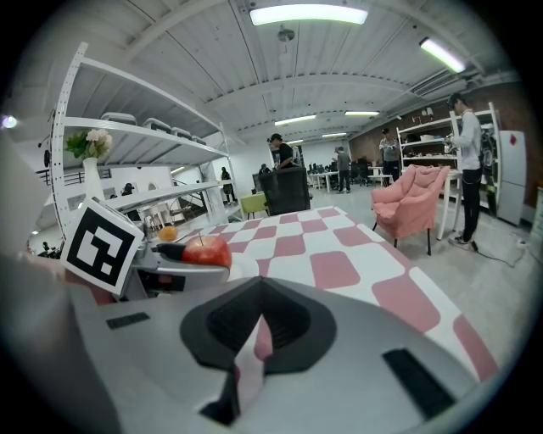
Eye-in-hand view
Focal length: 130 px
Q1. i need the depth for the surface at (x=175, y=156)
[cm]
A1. Approx. 114.5 cm.

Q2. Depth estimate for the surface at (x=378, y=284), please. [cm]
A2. Approx. 12.3 cm.

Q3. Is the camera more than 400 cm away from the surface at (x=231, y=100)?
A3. Nope.

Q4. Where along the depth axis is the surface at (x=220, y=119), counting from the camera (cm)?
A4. Approx. 261.5 cm.

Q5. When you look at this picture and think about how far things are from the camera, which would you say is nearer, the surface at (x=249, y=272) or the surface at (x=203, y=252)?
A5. The surface at (x=203, y=252).

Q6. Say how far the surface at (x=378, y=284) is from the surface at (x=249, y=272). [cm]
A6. Approx. 19.2 cm.

